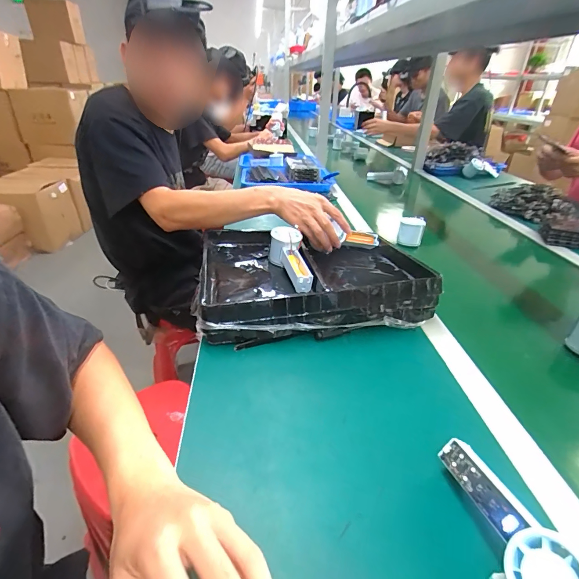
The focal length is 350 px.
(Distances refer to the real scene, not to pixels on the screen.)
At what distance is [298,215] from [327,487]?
45.7 cm

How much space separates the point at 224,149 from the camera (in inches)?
67.42

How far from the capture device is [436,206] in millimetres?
1388

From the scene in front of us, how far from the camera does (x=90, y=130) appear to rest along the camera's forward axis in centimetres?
71.5

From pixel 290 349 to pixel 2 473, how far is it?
338 mm

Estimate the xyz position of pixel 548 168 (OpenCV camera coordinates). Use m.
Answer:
(0.949, -0.445, 1.287)

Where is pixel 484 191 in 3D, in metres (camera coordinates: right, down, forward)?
(0.727, -0.366, 1.310)

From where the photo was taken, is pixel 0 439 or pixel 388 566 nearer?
pixel 0 439

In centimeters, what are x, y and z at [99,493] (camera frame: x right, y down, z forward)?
(-33.3, 35.8, 61.5)

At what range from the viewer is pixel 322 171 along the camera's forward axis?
4.333 ft

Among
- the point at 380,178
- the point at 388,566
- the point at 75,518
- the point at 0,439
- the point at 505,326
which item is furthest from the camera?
the point at 380,178

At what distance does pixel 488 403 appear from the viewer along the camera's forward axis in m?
0.462

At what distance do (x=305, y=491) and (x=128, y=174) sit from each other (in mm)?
639

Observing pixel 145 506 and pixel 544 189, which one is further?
pixel 544 189

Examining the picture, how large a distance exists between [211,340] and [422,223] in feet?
1.930

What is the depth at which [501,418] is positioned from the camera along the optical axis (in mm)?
441

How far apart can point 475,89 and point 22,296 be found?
6.799 feet

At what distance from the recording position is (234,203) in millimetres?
686

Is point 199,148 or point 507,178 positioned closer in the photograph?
point 507,178

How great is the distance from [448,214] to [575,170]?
0.396 meters

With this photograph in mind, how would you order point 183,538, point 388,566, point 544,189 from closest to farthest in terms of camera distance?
point 183,538 < point 388,566 < point 544,189

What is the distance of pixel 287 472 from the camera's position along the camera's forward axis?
13.87 inches

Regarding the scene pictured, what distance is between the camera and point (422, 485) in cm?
34.7
